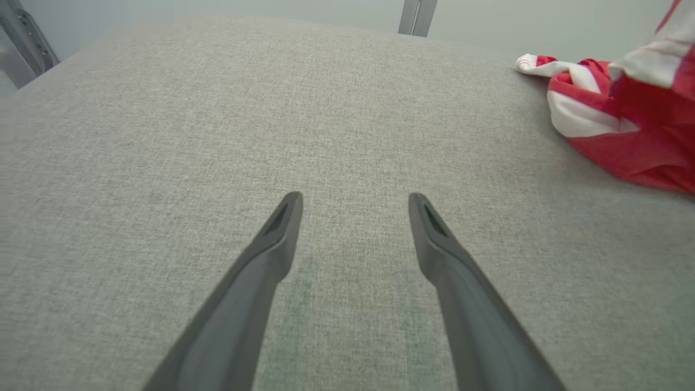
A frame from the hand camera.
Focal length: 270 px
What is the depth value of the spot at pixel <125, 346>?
10.5 centimetres.
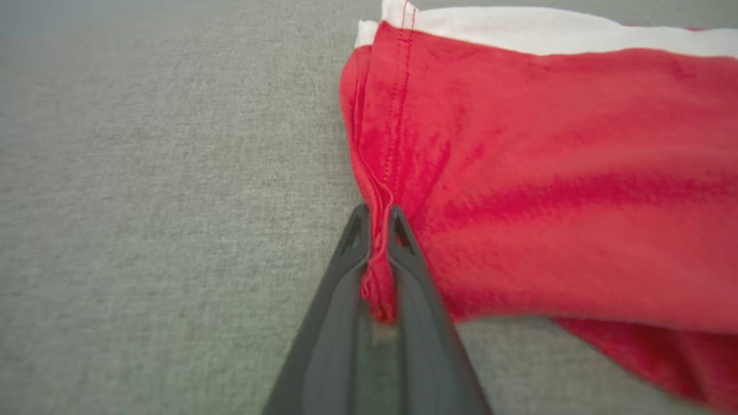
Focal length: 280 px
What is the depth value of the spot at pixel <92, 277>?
9.2 centimetres.
